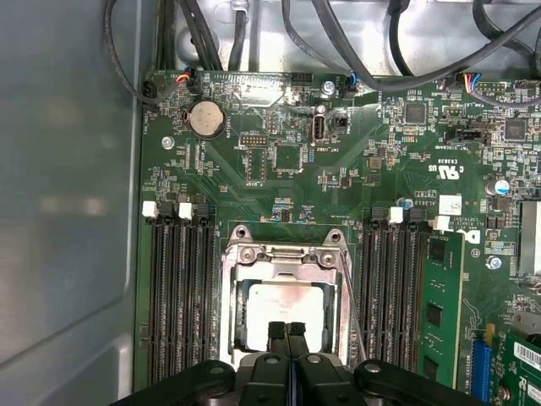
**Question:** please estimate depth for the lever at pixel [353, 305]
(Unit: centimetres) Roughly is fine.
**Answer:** 20 cm

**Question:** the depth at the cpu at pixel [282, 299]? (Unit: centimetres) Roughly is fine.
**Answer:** 19 cm

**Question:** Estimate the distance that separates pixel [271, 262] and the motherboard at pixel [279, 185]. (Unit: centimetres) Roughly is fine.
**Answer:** 5 cm

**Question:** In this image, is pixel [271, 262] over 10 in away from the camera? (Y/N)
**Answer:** N

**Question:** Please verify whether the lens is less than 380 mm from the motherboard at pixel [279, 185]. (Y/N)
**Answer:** Y

